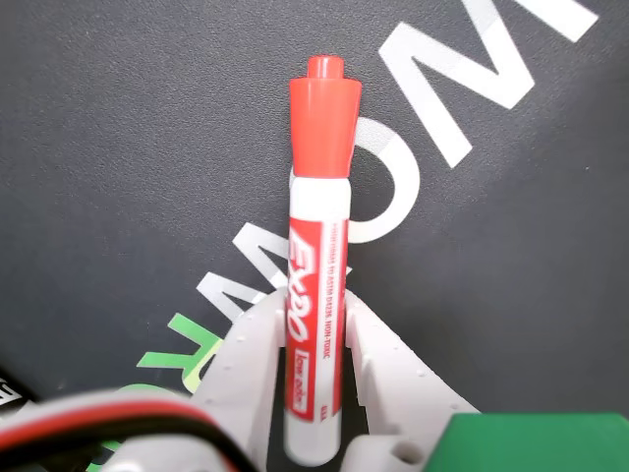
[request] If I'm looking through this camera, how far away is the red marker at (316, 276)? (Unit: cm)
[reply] 8.5 cm.
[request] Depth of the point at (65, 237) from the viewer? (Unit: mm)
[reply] 102 mm.
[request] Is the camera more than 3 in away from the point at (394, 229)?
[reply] Yep.
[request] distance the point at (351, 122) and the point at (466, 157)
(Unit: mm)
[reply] 46 mm.
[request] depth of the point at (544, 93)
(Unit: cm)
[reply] 8.0 cm.
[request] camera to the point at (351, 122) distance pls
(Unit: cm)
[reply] 7.5 cm.
